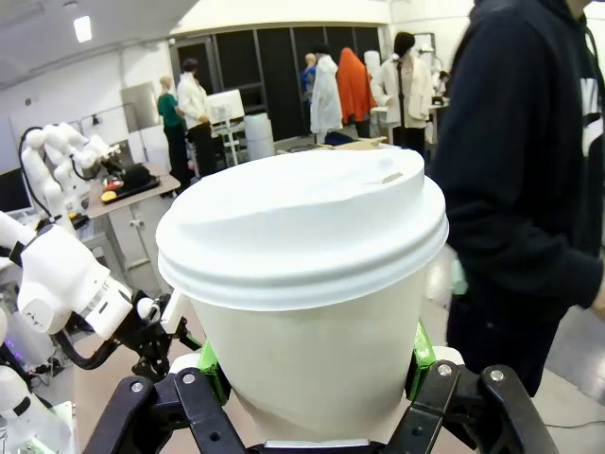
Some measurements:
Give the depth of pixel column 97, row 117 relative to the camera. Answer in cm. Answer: 501 centimetres
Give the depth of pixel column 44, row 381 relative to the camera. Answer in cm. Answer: 164 centimetres
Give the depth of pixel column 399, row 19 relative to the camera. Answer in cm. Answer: 642 centimetres
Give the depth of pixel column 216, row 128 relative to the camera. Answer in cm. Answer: 497 centimetres
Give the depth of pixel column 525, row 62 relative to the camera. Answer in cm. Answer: 32 centimetres
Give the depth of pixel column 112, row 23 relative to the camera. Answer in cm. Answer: 342 centimetres
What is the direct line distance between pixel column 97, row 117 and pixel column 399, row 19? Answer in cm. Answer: 649 centimetres
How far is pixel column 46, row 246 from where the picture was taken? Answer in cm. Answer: 39 centimetres
